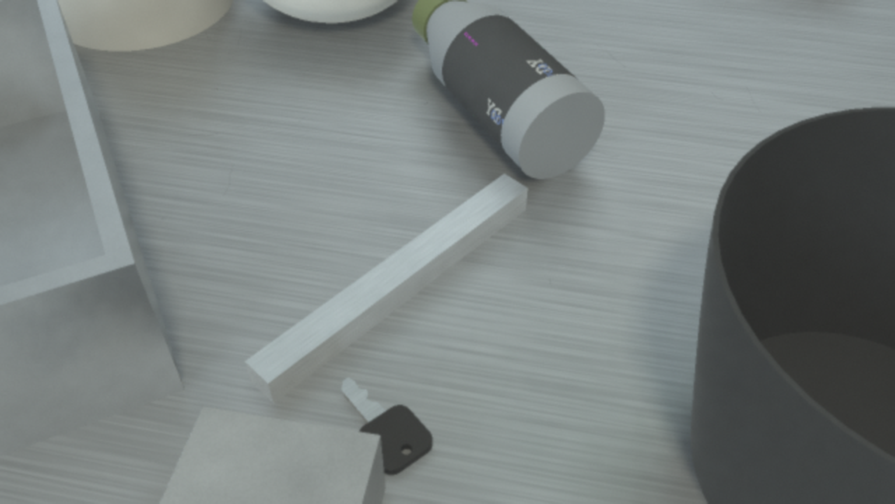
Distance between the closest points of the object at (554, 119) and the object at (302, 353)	0.7 cm
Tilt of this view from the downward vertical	43°
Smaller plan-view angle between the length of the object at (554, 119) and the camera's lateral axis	61°
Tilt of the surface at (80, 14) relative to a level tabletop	89°
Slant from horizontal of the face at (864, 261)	81°
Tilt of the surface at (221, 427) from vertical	90°
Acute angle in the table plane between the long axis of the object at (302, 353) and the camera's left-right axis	46°
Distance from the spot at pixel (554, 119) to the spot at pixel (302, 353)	14.9 cm
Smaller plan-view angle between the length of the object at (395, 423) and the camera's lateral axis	51°
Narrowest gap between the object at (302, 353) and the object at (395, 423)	1.2 cm
